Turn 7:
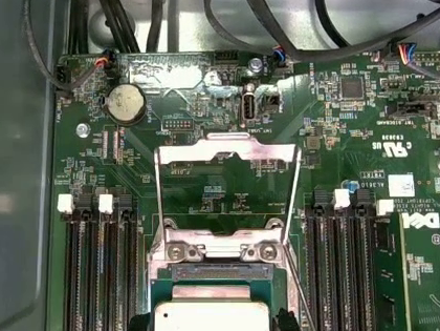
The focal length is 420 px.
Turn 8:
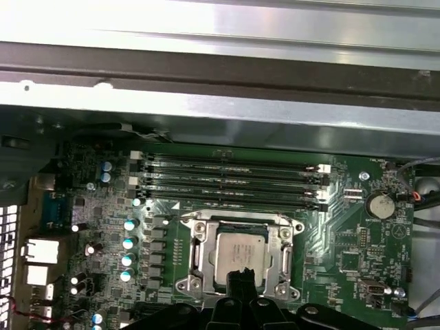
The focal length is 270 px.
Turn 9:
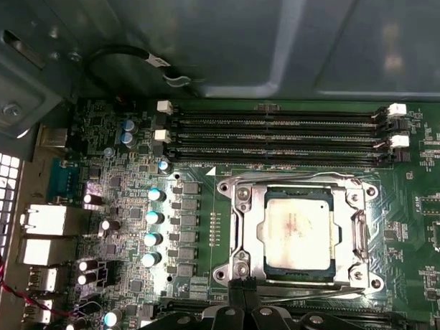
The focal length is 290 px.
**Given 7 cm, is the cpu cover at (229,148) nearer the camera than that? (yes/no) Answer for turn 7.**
No

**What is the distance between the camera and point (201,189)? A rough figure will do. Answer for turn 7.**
Point (201,189) sits about 22 cm away.

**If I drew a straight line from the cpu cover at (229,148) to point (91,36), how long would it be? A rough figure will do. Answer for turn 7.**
13 cm or so.

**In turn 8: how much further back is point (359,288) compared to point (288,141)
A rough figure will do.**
by 4 cm

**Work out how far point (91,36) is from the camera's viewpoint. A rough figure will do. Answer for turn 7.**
It's 24 cm away.

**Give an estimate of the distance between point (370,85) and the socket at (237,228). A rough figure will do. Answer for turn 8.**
They're about 16 cm apart.

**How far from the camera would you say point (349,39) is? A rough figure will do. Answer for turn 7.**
25 cm from the camera.

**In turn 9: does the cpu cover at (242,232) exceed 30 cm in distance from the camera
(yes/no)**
No

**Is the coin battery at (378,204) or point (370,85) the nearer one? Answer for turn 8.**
Closer: point (370,85)

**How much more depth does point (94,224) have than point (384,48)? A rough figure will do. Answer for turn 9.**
It's 5 cm deeper.

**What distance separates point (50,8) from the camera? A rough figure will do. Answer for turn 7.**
The depth is 22 cm.

